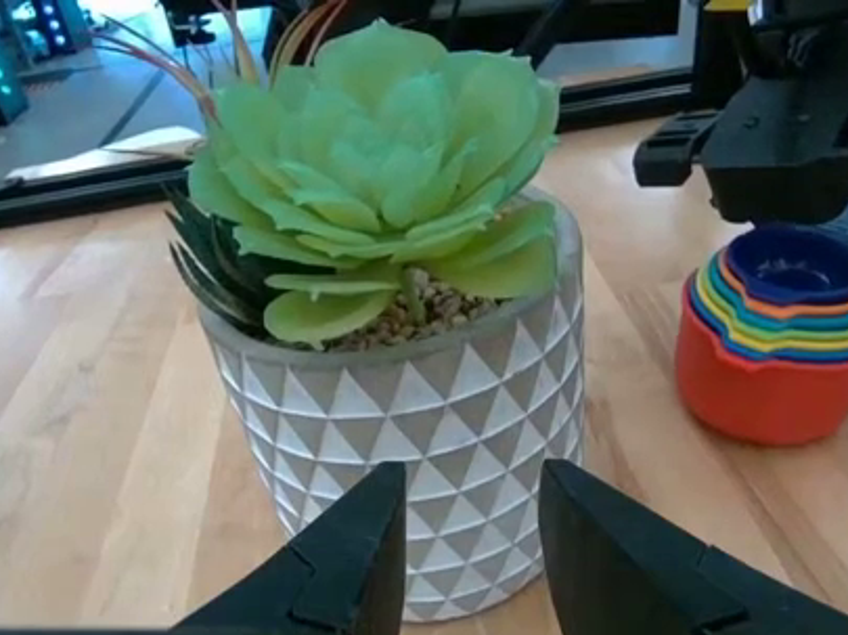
would 9.7 inches of forward travel leave the gripper short of the cups @ (788, 334)
No
Which direction and how far sideways to align the fingertips with the cups @ (788, 334)? Measure in inches. Reply in plain English.
The lateral offset of the cups @ (788, 334) from the gripper fingertips is 5.4 inches right.
